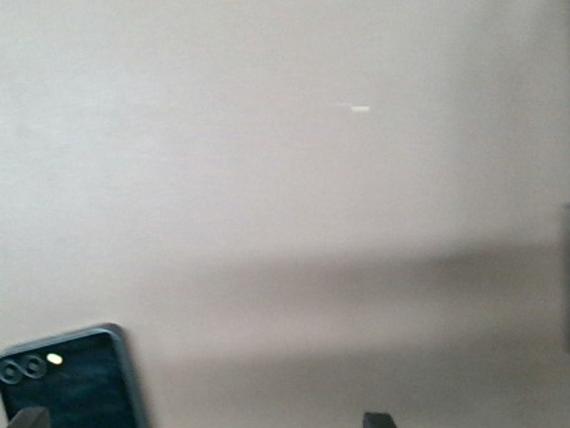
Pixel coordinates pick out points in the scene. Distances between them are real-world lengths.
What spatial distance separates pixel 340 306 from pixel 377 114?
0.371ft

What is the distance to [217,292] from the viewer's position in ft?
1.001

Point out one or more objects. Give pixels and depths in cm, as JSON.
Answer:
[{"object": "black phone", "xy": [73, 402], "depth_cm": 29.5}]

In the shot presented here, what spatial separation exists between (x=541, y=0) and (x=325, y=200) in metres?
0.169

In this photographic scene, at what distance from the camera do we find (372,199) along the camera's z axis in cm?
31.3

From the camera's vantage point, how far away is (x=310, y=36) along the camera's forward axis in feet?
1.004

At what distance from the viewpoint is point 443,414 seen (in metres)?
0.321

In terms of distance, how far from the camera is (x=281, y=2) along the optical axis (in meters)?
0.304

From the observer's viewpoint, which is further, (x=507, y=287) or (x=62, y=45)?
(x=507, y=287)

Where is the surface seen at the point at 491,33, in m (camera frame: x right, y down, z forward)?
(0.118, -0.103, 0.316)

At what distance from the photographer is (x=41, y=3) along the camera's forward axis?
0.289m

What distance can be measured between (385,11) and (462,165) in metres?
0.098

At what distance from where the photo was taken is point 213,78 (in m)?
0.301

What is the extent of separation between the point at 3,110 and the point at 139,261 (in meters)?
0.114

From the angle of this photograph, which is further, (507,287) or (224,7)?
(507,287)

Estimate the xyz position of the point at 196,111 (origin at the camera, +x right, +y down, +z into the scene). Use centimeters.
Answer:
(-5.1, -5.8, 30.1)

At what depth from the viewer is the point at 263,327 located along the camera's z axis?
309mm
